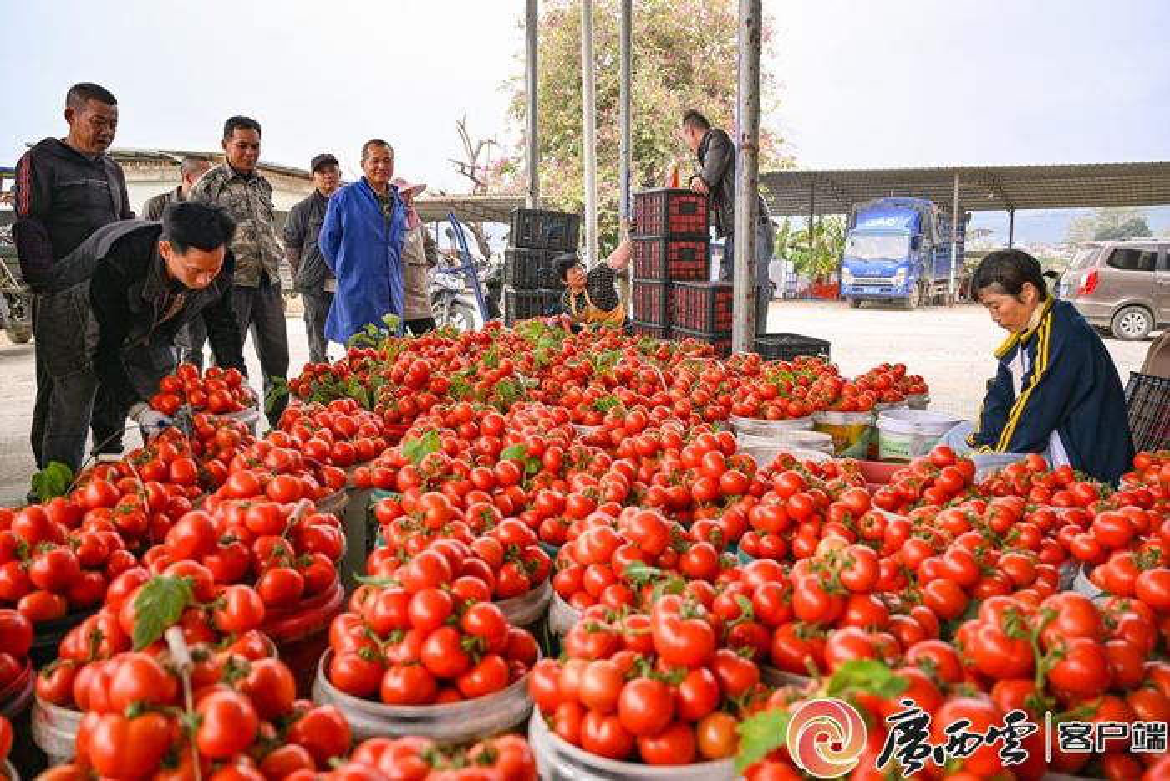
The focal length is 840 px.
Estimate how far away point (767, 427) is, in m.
3.93
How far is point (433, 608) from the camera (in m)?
1.65
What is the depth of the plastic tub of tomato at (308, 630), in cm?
200.4
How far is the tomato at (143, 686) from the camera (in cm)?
125.0
